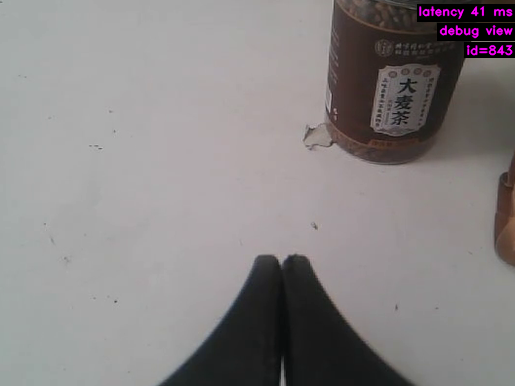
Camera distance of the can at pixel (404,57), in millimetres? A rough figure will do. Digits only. 227
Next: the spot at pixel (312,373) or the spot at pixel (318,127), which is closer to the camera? spot at pixel (312,373)
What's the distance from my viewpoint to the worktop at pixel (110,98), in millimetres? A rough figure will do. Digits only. 342
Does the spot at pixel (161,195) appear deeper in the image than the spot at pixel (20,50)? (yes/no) no
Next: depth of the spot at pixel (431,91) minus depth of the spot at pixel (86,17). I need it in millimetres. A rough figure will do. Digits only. -160
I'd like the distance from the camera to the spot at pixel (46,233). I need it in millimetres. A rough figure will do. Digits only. 270
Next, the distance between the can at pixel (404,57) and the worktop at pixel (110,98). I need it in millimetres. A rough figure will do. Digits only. 209
